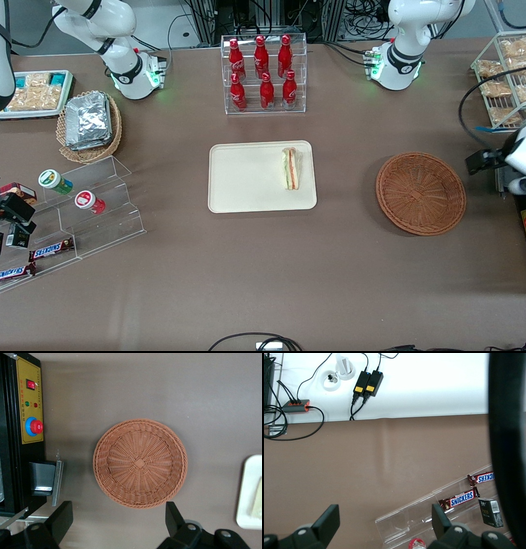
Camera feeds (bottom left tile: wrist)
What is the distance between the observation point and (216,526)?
0.574 m

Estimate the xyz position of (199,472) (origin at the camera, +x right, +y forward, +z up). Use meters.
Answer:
(0.229, 0.535, -0.064)

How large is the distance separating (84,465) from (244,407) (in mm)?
551

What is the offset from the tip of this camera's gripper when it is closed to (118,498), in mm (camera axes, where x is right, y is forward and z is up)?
(-35, 367, -101)

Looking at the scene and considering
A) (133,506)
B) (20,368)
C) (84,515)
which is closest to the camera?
(20,368)

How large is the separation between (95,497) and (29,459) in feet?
0.839

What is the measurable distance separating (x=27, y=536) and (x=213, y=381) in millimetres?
554

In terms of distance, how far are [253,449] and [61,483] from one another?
2.187ft

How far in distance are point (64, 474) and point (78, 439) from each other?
5.66 inches

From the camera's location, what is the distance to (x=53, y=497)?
0.510 m

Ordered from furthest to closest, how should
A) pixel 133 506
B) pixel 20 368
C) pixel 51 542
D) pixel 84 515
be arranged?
pixel 84 515 > pixel 133 506 > pixel 20 368 > pixel 51 542

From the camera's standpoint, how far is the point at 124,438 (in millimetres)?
521

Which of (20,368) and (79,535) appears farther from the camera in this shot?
(79,535)

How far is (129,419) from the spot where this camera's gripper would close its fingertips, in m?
0.340

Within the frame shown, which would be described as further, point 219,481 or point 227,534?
point 219,481

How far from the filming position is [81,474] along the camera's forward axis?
1.888 feet

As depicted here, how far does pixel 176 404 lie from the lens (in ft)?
1.622

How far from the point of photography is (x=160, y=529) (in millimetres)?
597

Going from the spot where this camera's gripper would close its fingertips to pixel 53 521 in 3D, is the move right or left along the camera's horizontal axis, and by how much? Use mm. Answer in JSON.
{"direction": "left", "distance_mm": 44}

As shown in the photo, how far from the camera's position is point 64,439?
1.809 feet

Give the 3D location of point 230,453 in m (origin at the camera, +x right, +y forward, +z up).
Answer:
(0.317, 0.512, 0.000)

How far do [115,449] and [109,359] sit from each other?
0.916 feet

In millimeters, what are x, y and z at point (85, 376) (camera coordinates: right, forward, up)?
(-149, 501, 245)

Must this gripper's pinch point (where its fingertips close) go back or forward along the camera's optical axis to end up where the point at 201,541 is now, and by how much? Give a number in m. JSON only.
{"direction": "back", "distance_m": 0.067}

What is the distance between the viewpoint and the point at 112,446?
52.9cm

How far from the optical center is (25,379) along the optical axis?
430 millimetres

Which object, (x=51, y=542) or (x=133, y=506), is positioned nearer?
(x=51, y=542)
